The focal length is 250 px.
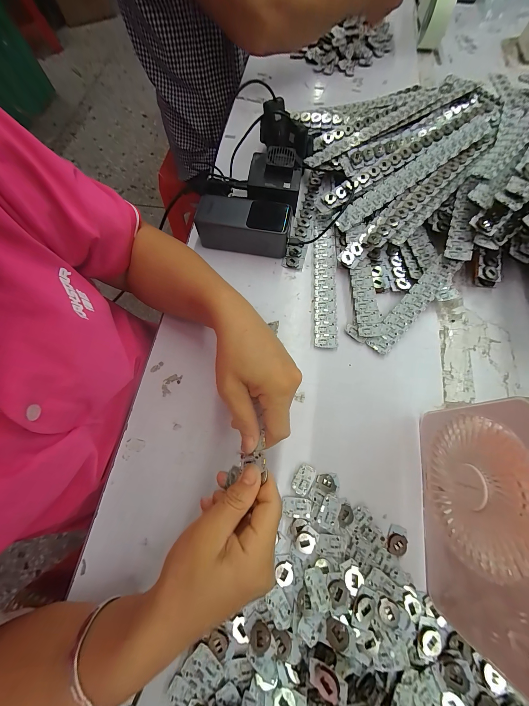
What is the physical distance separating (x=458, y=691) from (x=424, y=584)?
0.214ft

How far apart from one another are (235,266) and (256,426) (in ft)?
0.84

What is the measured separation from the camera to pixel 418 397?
299mm

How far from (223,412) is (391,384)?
0.21 meters

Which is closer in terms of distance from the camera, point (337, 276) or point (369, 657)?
point (369, 657)

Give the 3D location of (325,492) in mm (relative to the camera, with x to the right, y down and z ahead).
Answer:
(65, 148, 261)

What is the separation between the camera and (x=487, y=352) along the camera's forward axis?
1.038ft

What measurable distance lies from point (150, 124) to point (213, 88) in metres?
1.76

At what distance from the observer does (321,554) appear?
0.796ft

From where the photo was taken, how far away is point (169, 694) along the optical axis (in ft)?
0.69

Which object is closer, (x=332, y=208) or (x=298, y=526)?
(x=298, y=526)

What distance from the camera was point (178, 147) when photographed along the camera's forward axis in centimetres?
66.9

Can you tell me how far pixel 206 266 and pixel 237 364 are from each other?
0.14 metres

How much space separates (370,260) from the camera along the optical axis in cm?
34.6

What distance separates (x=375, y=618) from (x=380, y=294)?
0.34m

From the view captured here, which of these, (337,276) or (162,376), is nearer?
(162,376)

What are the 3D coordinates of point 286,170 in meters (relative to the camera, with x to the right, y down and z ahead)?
(0.032, -0.262, 0.355)

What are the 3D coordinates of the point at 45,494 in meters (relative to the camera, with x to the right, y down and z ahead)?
(-0.187, 0.121, 0.211)

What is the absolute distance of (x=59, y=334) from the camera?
19.2cm

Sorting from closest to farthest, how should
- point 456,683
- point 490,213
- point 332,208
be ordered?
point 456,683
point 490,213
point 332,208

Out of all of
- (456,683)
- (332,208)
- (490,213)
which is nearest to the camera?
(456,683)

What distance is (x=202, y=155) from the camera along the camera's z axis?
2.191ft

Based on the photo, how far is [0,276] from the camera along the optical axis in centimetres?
16.5
